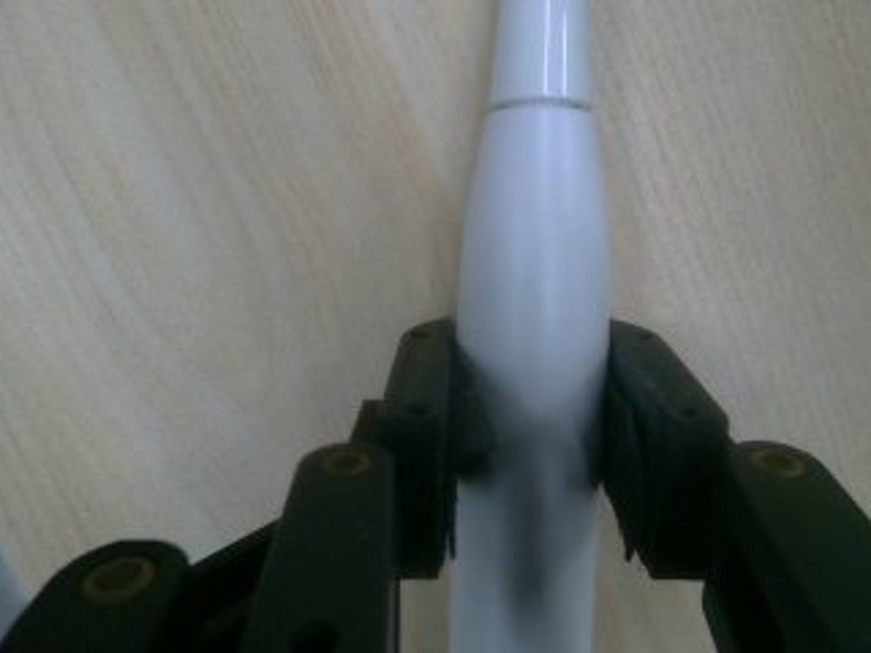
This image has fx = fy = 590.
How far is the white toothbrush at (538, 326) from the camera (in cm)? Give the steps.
Real size ≈ 2.2 cm
Endpoints: (458, 325), (607, 328)
Apparent size = √((607 − 458)² + (328 − 325)²) = 149 px
Depth = focal length × real size / apparent size = 590 × 2.2 / 149 = 8.7 cm
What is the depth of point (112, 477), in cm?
11.7
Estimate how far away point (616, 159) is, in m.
0.104
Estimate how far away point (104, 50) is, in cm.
10.0
